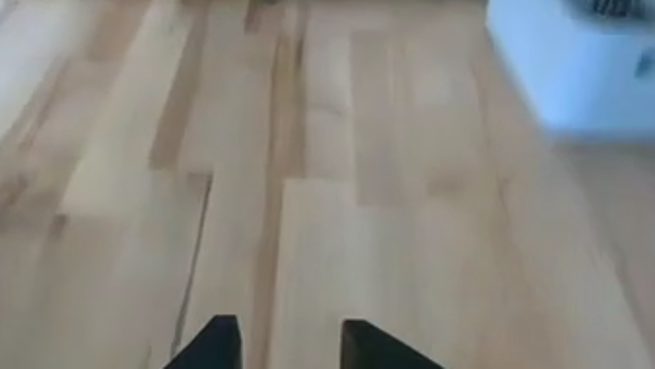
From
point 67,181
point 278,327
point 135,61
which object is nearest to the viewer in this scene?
point 278,327

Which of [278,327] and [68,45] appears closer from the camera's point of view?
[278,327]

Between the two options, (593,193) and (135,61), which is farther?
(135,61)

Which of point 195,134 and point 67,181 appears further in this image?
point 195,134

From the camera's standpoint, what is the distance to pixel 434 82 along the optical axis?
0.49 meters

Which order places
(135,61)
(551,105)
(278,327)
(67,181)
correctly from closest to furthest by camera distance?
1. (278,327)
2. (67,181)
3. (551,105)
4. (135,61)

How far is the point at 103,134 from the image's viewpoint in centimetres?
40.8

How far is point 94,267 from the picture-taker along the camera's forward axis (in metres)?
0.32

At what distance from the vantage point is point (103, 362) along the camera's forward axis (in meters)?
0.28

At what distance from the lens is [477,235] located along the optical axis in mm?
367

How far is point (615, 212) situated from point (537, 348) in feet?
0.40

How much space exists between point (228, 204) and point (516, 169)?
0.18 m

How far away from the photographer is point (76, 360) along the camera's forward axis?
27.7 centimetres

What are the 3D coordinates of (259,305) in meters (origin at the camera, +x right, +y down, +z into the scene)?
(-0.035, 0.061, 0.313)

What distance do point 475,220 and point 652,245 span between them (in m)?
0.10

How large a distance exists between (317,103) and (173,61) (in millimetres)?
122

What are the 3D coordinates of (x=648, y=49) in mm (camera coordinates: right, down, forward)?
(182, -77, 401)

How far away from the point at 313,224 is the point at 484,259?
94mm

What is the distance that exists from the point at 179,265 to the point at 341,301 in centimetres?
8.7

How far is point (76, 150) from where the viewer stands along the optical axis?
0.39 meters

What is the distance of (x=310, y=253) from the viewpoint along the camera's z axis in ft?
1.13

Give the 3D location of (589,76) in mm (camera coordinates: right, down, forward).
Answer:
(156, -64, 414)

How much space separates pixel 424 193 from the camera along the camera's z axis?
39.1 cm
